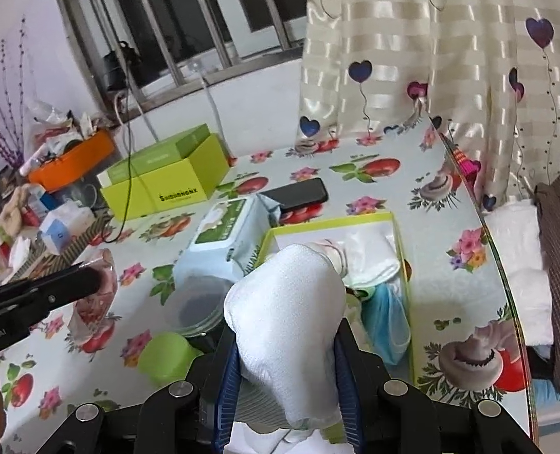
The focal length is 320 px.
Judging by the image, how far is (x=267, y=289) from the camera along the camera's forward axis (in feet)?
0.35

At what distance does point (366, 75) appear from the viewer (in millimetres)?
515

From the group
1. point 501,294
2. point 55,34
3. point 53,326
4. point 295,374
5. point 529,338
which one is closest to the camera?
point 295,374

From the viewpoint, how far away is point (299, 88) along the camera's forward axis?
61.7cm

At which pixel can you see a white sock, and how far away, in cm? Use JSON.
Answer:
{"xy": [288, 319], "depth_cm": 9.9}

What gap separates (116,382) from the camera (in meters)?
0.30

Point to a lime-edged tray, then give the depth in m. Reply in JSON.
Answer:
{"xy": [391, 219], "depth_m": 0.348}

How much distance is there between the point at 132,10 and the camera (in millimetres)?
716

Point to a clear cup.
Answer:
(195, 308)

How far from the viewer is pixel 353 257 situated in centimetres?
30.7

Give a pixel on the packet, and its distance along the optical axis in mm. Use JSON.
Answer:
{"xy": [96, 303], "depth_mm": 190}

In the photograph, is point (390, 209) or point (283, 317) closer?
point (283, 317)

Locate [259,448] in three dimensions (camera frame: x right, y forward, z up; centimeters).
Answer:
(-1.7, 20.1, -17.0)

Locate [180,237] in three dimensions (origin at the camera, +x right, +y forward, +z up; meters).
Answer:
(-0.171, 0.526, -0.017)

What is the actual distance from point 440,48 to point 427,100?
4.43 inches

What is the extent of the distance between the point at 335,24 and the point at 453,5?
0.736ft

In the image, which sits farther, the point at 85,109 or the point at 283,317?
the point at 85,109

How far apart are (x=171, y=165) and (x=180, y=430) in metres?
0.58

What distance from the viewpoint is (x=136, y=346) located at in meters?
0.34

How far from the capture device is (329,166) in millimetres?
575

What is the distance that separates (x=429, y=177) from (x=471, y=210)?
12.5 centimetres
